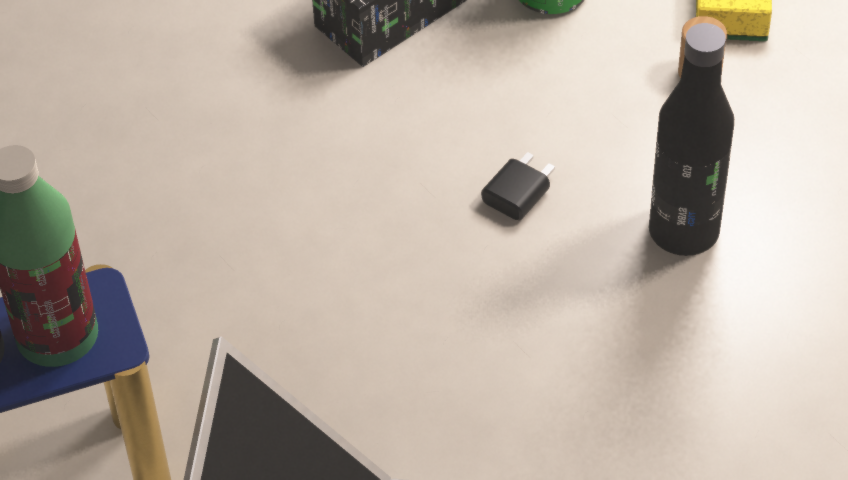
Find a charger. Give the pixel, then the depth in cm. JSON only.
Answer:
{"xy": [517, 187], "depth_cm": 184.5}

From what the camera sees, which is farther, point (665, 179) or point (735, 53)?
point (735, 53)

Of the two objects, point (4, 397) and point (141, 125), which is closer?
point (4, 397)

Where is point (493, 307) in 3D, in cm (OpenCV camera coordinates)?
(5.7, 5.5, 179.3)

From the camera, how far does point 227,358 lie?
1555 mm

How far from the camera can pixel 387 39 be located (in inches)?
77.19

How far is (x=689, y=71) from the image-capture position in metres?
1.67

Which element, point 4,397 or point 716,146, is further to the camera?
point 716,146

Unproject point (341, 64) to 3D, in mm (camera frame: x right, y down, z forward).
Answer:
(-74, -158, 1965)

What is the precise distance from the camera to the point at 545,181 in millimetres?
1852

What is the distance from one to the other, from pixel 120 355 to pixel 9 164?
0.20 meters

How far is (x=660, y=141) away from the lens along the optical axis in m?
1.74

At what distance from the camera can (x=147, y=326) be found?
70.44 inches

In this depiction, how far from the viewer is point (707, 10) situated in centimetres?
194.5

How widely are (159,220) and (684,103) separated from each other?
46.4 centimetres

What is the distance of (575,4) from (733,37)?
5.74 inches

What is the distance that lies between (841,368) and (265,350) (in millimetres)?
462

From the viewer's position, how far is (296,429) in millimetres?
1598
